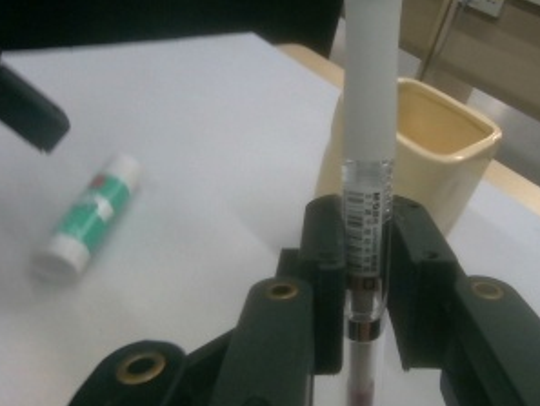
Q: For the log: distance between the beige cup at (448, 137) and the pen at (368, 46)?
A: 210 mm
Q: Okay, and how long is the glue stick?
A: 94 mm
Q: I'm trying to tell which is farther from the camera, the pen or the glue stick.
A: the glue stick
